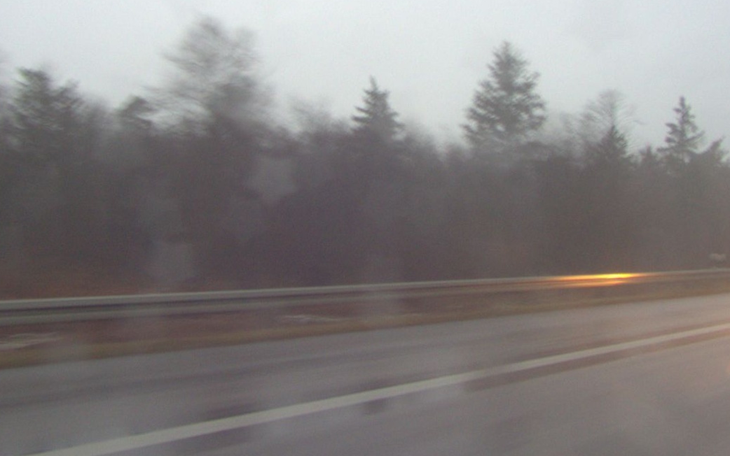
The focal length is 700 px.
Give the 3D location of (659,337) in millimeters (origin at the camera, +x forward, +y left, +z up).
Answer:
(11982, -4807, -1739)

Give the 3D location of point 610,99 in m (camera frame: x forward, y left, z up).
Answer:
(63.08, -21.06, 10.71)

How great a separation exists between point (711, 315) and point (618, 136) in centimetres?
5065

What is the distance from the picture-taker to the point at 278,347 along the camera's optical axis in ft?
35.8

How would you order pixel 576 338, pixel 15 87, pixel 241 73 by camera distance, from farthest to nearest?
pixel 15 87
pixel 576 338
pixel 241 73

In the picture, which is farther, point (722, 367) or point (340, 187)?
point (340, 187)

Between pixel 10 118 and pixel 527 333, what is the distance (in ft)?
166

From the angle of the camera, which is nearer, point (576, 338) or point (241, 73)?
point (241, 73)

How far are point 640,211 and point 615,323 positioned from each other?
117 ft

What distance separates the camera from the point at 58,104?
7013 centimetres

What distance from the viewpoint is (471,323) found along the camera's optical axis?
13598 mm

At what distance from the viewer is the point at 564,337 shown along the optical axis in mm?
11569

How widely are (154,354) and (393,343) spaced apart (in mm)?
3570

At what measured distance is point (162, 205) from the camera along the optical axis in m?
33.8

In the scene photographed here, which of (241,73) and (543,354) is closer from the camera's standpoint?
(241,73)

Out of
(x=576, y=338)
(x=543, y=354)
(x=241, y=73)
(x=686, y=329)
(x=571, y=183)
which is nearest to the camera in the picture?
(x=241, y=73)

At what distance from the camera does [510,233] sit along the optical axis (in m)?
44.6

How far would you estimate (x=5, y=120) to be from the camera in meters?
51.2

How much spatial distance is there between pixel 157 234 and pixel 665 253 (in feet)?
117

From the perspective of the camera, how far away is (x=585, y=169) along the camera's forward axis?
47427mm

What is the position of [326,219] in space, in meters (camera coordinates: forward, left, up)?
(34.38, 1.97, 0.40)

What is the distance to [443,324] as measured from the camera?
530 inches

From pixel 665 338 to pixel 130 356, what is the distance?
27.4 ft
